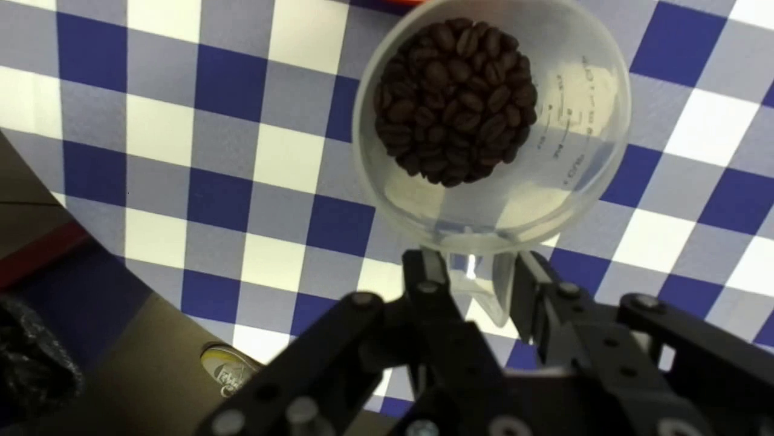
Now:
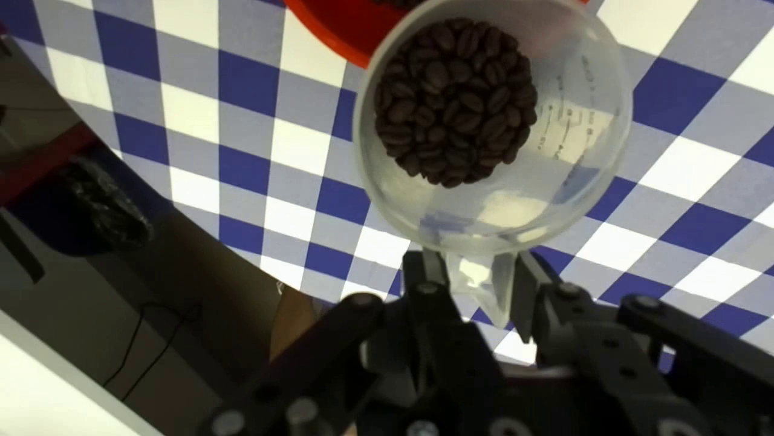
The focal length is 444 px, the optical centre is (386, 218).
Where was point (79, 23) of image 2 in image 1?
[35, 29]
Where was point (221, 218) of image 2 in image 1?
[186, 274]
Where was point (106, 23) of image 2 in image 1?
[68, 25]
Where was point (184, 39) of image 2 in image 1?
[159, 35]
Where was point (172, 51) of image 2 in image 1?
[144, 53]
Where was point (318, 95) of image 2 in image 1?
[312, 89]
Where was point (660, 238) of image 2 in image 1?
[698, 221]
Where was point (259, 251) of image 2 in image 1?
[232, 318]
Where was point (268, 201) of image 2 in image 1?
[248, 240]
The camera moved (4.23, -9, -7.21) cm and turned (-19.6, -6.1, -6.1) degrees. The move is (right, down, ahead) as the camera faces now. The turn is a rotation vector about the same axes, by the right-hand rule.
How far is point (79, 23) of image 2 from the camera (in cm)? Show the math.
Same point in image 1: (35, 29)
Lens distortion: small
With the camera's turn undone = (35, 29) rotated by (19.6, 6.1, 6.1) degrees = (64, -207)
Disparity in y = -207 - 23 = -230 px
Pixels from centre = -207 - 218 = -425 px
Depth = (focal length * move down - pixels from centre * move ahead) / disparity = (444 * (-9) - (-425) * (-7.21)) / (-230) = (-3996 - 3064.25) / (-230) = -7060.25 / (-230) = 30.7 cm
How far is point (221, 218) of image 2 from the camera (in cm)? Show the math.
Same point in image 1: (186, 274)
Lens distortion: small
With the camera's turn undone = (186, 274) rotated by (19.6, 6.1, 6.1) degrees = (240, 102)
Disparity in y = 102 - 218 = -116 px
Pixels from centre = 102 - 218 = -116 px
Depth = (focal length * move down - pixels from centre * move ahead) / disparity = (444 * (-9) - (-116) * (-7.21)) / (-116) = (-3996 - 836.36) / (-116) = -4832.36 / (-116) = 41.7 cm
